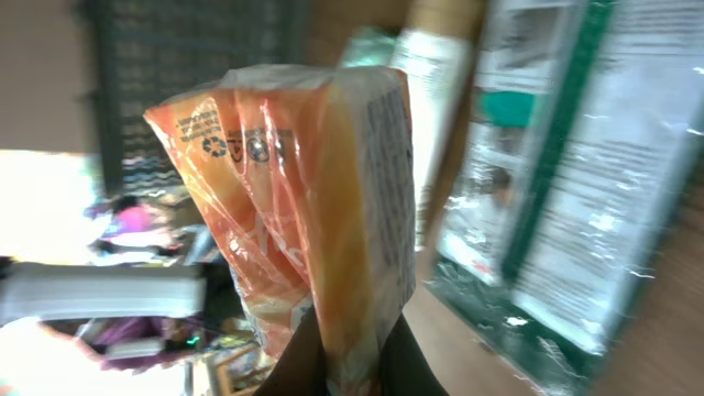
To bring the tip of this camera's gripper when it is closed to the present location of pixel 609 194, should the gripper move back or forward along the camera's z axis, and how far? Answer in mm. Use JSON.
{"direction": "forward", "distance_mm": 95}

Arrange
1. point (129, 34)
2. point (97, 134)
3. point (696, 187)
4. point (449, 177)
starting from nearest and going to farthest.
point (696, 187) < point (449, 177) < point (129, 34) < point (97, 134)

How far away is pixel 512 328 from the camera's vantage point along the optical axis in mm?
245

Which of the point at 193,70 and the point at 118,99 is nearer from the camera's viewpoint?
the point at 118,99

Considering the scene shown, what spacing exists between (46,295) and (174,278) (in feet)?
0.428

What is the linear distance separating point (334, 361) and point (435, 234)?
26.1cm

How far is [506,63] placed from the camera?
0.759 ft

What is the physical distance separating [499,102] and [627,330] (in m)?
0.153

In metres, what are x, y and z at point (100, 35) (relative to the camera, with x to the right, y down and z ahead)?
(-0.284, -0.184, 0.404)

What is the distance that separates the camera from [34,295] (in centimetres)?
39.3

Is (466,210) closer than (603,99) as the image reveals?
No

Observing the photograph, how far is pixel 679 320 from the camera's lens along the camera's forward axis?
17.7 cm

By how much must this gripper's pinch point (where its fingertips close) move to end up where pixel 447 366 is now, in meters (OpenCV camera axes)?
(0.088, 0.117, 0.221)

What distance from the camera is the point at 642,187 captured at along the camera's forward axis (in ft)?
0.581

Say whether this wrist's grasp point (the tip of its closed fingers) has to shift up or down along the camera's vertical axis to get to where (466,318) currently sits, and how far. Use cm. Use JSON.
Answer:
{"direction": "down", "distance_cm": 6.1}

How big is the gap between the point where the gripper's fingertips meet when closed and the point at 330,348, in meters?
0.023

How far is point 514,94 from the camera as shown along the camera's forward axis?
0.228m

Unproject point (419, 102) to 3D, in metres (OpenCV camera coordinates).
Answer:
(0.055, -0.073, 0.276)

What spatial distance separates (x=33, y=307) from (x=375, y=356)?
1.586 ft

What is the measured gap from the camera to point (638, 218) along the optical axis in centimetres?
18.0

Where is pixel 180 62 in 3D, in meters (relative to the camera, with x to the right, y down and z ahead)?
(-0.218, -0.175, 0.461)

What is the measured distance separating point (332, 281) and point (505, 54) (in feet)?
0.728

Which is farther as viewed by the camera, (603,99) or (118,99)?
(118,99)

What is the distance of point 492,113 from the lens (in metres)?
0.243

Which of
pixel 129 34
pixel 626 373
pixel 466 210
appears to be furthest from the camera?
pixel 129 34

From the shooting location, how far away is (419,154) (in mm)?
296

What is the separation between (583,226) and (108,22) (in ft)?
1.649
